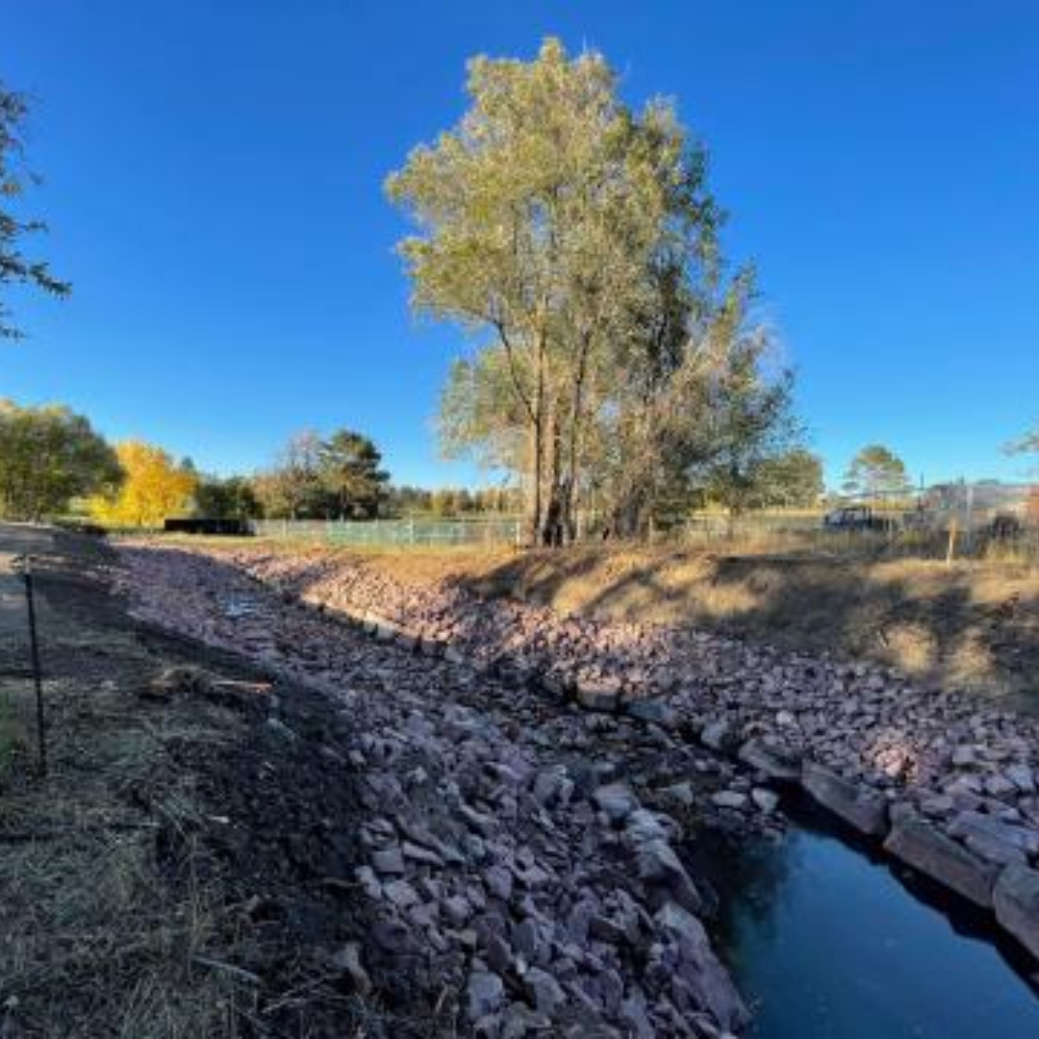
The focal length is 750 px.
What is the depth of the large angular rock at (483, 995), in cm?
334.4
